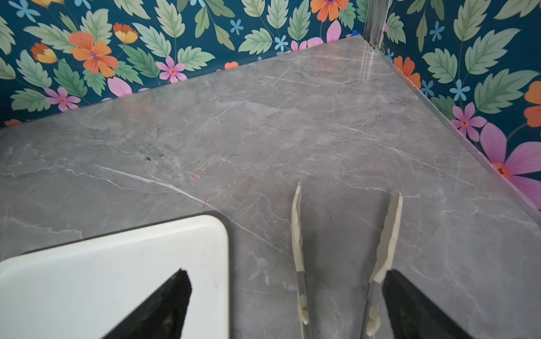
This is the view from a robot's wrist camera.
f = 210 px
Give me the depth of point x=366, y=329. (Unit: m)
0.184 m
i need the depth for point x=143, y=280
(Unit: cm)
25.0 cm
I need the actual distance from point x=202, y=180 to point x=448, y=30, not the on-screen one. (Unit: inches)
17.3 in
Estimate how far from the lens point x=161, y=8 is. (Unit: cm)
39.6 cm
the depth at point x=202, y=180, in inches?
12.3 in
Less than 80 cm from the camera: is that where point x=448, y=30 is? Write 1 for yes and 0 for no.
1
